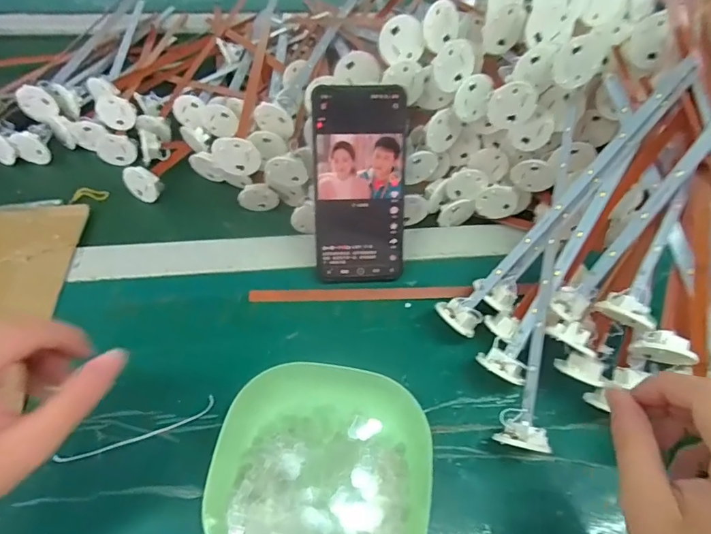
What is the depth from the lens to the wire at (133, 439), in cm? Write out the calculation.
Edge pixels: (56, 463), (214, 402)
Physical span across the view ~ 12.4 cm
Span in the image = sqrt((214 - 56)**2 + (463 - 402)**2) = 169 px
Focal length ~ 470 px
Depth = focal length * physical span / span in the image = 470 * 12.4 / 169 = 34.5 cm
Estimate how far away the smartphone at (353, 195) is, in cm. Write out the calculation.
Edge pixels: (360, 85), (360, 281)
Physical span across the view ~ 16.7 cm
Span in the image = 281 - 85 = 196 px
Depth = focal length * physical span / span in the image = 470 * 16.7 / 196 = 40.0 cm
